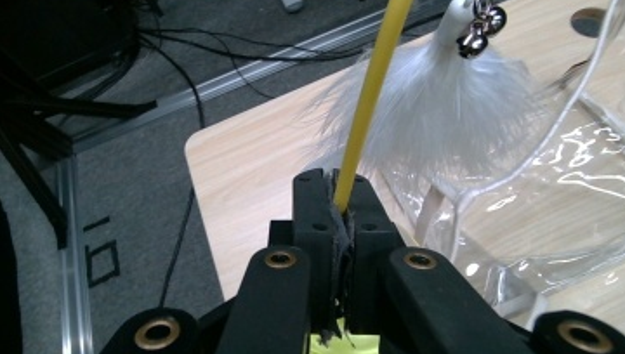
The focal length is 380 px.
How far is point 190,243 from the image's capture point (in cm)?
115.4

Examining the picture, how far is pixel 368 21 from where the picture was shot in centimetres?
138.6

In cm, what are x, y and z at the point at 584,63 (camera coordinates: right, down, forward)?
(33.1, -13.8, 47.3)

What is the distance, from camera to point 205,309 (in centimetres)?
106.5

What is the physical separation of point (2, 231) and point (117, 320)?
0.519 meters

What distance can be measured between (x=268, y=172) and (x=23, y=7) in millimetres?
1216

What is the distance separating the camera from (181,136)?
4.347 ft

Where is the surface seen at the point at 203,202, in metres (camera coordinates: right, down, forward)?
(-0.140, 0.033, 0.481)

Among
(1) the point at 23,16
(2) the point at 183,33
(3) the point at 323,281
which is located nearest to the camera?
(3) the point at 323,281

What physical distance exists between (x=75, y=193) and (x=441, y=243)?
1323 millimetres

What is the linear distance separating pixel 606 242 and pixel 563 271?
0.056 m

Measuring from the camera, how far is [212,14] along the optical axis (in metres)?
1.535

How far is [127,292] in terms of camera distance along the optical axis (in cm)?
112.1

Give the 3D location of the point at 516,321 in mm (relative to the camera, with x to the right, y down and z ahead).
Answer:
(196, 140, 367)

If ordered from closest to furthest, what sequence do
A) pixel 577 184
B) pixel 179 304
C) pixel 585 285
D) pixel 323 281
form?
pixel 323 281 < pixel 585 285 < pixel 577 184 < pixel 179 304

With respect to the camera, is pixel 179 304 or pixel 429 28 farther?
pixel 429 28

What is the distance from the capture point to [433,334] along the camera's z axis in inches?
2.20

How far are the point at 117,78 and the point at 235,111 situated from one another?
0.557 metres

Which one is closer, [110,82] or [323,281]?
[323,281]

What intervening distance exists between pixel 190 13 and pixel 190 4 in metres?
0.052

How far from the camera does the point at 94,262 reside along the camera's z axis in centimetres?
117.7

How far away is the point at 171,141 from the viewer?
4.341ft

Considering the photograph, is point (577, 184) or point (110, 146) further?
point (110, 146)
